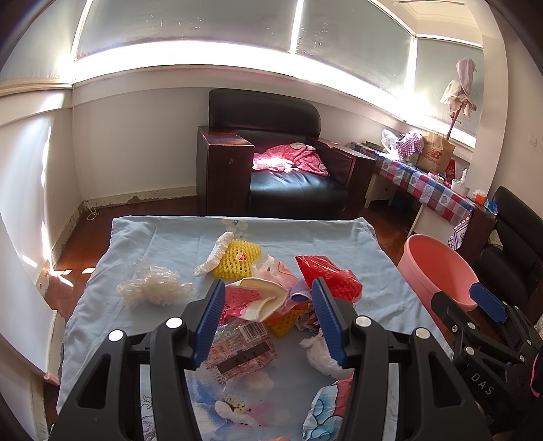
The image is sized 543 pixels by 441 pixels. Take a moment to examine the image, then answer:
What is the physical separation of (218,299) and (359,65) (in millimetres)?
2103

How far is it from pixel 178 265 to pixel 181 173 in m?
1.291

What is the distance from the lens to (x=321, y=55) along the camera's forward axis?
117.2 centimetres

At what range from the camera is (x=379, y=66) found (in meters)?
1.349

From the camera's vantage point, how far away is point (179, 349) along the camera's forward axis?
0.203ft

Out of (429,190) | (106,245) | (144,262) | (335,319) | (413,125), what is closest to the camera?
(335,319)

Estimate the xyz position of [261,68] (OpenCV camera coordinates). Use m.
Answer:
(-0.056, -1.103, 1.110)

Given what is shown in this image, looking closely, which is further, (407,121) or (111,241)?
(407,121)

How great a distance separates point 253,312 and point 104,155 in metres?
1.524

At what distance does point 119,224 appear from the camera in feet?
1.049

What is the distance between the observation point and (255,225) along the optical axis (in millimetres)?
387

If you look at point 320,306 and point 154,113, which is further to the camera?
point 154,113

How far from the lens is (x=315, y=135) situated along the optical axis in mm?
1378

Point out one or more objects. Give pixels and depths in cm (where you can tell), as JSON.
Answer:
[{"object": "barcoded wrapper", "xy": [243, 346], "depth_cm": 16.7}, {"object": "clear crumpled film", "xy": [153, 287]}, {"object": "white foam strip", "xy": [216, 253], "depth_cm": 29.2}, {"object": "red plastic bag", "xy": [328, 273]}, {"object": "white tissue", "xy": [321, 357], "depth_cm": 16.8}, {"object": "yellow foam net", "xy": [238, 260]}]

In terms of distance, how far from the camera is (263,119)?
3.945 ft

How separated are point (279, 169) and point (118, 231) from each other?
0.913 meters

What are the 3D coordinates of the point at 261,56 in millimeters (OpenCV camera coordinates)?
(-58, -1187, 1053)

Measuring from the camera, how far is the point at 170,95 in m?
1.007
